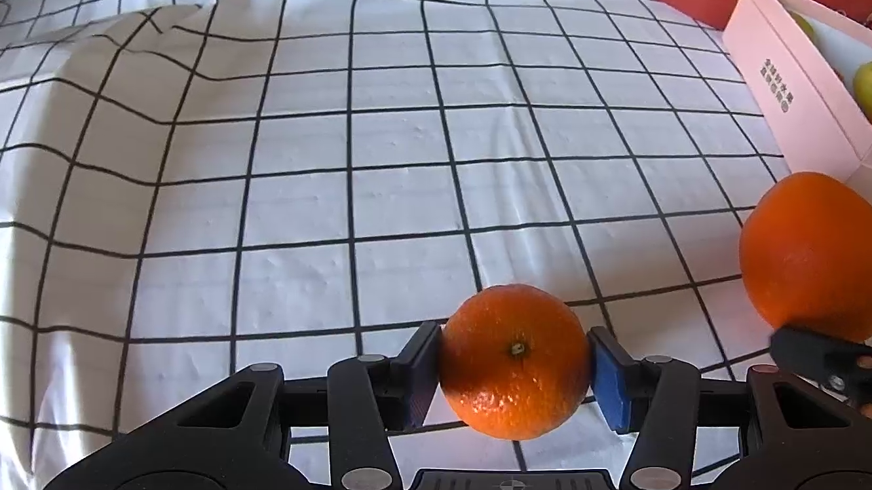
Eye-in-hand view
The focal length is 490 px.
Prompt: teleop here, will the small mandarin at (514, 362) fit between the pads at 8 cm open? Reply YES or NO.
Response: YES

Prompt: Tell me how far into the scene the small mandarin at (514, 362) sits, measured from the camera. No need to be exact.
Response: 12 cm

